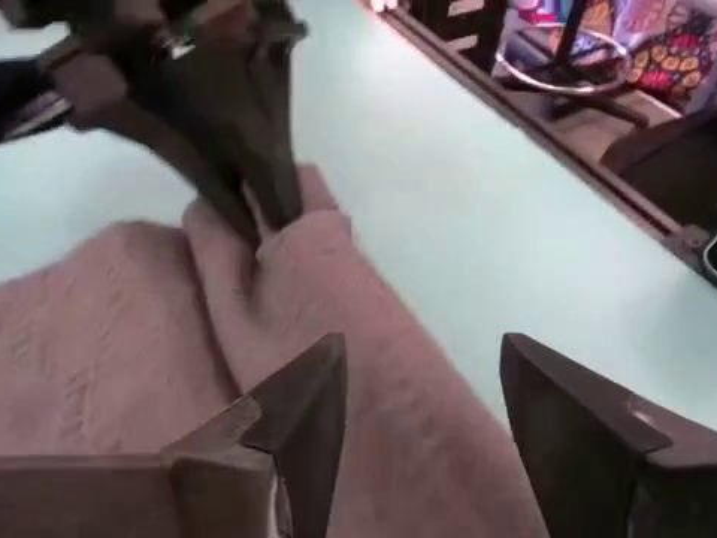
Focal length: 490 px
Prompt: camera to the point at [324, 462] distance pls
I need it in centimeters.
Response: The camera is 8.3 cm from the point at [324, 462].

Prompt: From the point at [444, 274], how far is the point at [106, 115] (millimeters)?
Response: 141 mm

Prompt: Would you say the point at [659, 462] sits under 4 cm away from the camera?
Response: no

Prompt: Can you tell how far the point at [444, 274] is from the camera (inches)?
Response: It's about 8.3 in away.

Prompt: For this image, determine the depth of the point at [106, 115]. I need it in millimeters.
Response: 168 mm, roughly.

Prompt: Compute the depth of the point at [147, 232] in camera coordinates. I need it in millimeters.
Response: Somewhere near 210 mm.

